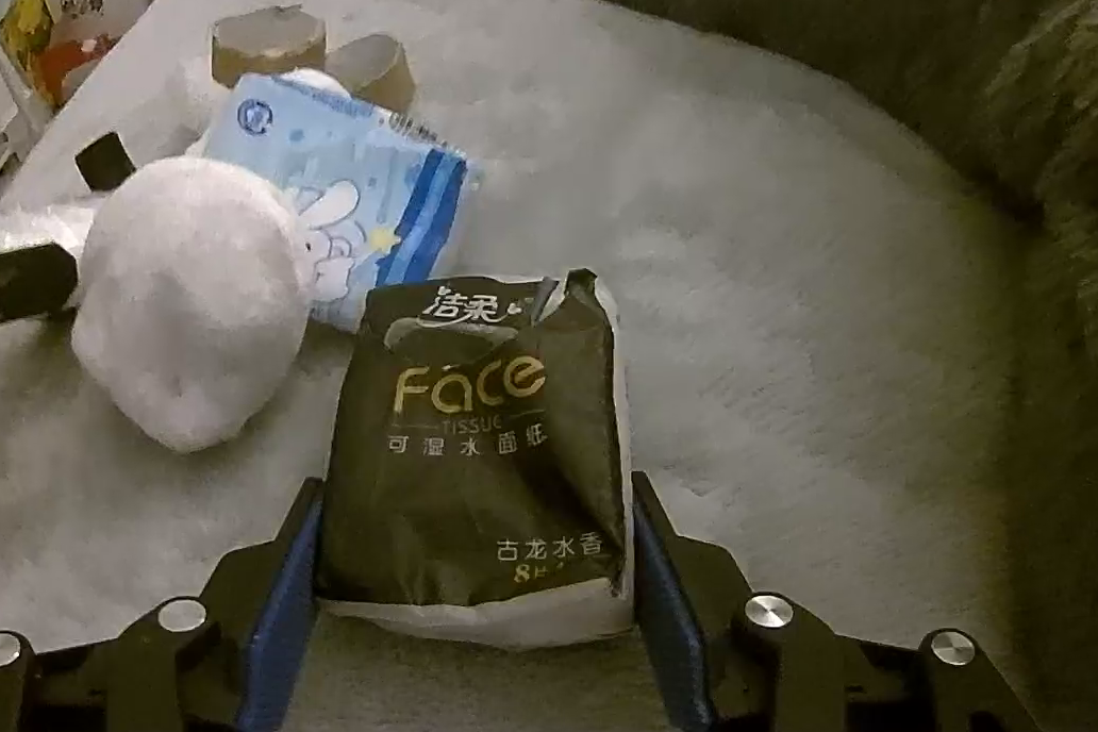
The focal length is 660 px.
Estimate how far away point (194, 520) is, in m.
0.135
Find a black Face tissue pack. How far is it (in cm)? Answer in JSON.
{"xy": [487, 442], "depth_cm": 11.1}
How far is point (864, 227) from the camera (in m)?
0.169
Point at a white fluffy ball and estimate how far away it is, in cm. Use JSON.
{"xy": [189, 303], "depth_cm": 12.5}
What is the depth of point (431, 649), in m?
0.112
